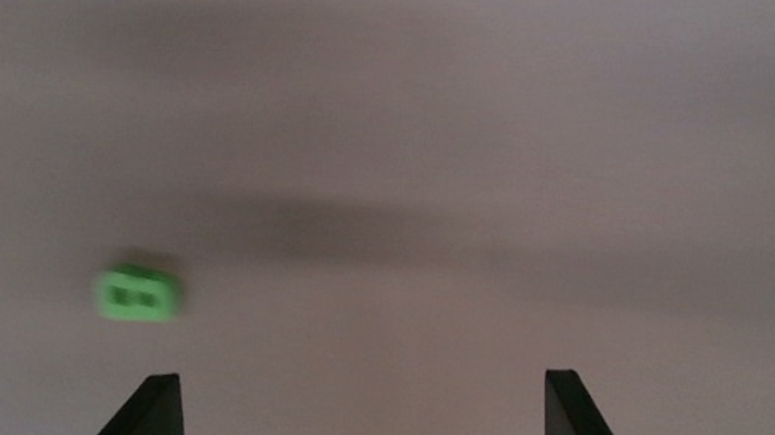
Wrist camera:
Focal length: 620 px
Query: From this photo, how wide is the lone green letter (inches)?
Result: ~1.0 inches
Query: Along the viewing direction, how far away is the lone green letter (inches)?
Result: ~10.9 inches
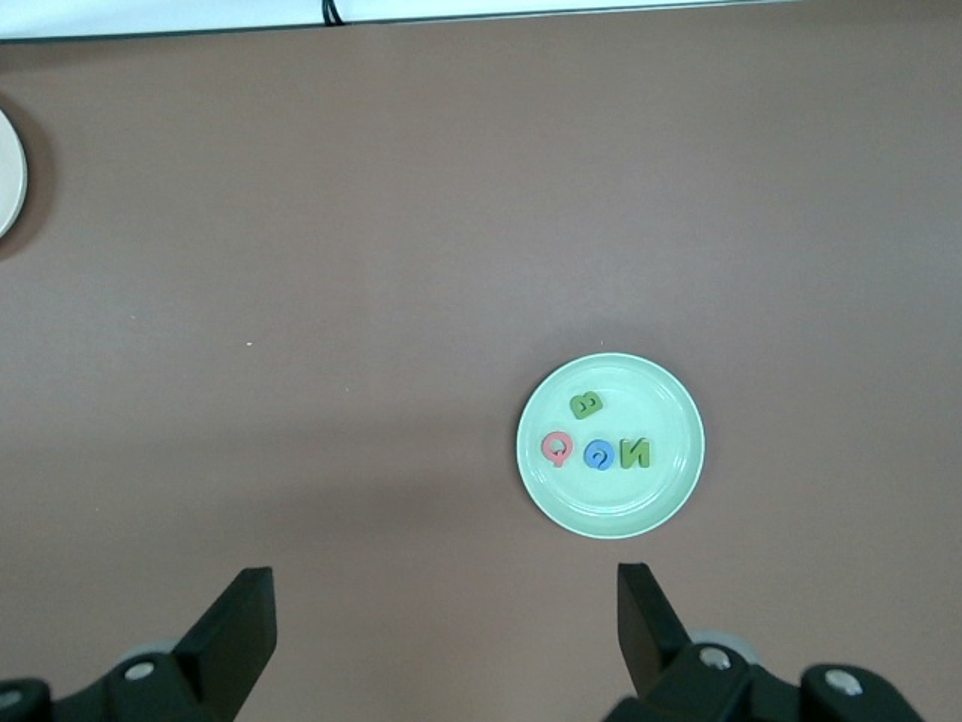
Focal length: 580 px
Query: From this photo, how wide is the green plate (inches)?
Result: ~7.8 inches
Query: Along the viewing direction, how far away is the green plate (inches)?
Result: ~24.6 inches
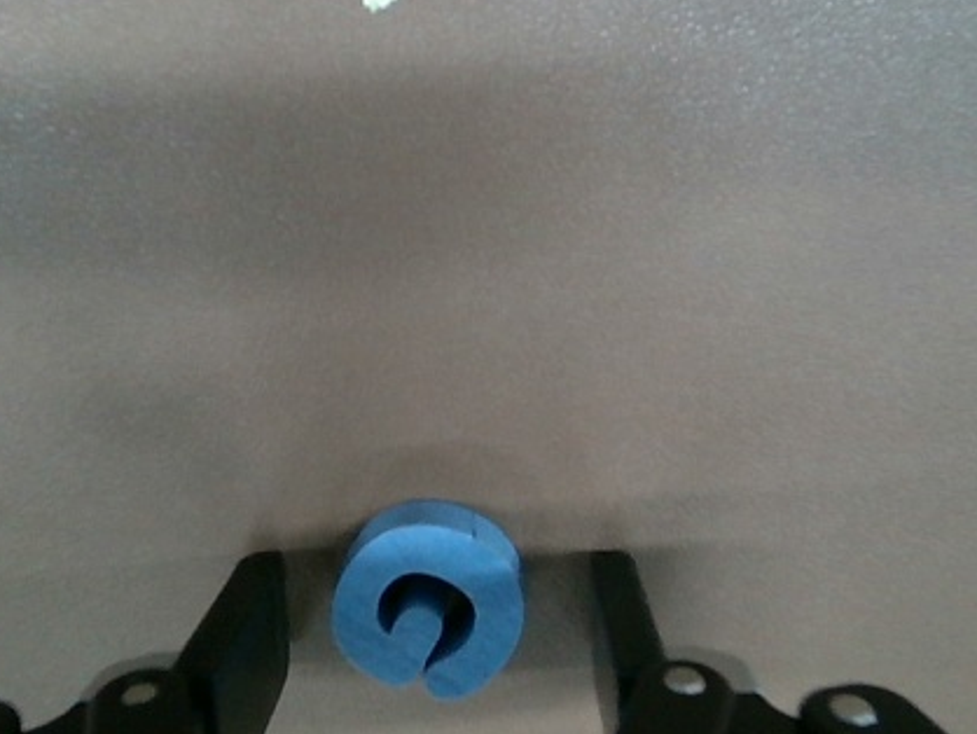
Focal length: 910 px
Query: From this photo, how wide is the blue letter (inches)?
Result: ~1.2 inches
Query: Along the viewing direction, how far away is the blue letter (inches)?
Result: ~5.8 inches
